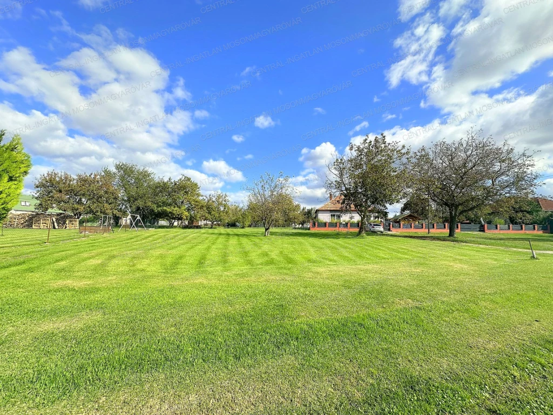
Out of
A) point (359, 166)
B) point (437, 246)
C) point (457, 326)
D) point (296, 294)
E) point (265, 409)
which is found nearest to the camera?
point (265, 409)

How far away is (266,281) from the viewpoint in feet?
20.2

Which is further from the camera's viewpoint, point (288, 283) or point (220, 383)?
point (288, 283)

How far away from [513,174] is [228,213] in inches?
1627

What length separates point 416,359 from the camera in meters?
2.70

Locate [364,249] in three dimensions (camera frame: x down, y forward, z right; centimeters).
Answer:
(258, 1485, 534)

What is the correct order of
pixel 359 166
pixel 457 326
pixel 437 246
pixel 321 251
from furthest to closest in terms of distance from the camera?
pixel 359 166 > pixel 437 246 > pixel 321 251 > pixel 457 326

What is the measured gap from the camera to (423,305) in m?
4.43

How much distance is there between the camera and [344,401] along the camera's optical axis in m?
2.09

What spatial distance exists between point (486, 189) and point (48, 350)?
3065cm

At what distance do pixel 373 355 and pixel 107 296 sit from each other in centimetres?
483

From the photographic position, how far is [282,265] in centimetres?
890

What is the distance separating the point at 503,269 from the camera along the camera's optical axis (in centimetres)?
810

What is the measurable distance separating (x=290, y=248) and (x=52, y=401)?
12837 mm

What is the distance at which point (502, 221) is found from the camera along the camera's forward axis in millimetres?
41781

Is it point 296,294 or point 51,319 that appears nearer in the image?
point 51,319

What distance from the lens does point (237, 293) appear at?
16.6 ft

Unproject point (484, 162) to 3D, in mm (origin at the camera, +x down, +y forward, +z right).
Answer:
(-4222, 23141, 19730)

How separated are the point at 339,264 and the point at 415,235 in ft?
80.6

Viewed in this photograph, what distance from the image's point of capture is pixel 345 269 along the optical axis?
801 cm

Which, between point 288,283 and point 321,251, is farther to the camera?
point 321,251

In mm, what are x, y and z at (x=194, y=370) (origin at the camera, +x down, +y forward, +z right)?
(1654, 2473, -829)

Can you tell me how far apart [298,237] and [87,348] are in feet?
70.9
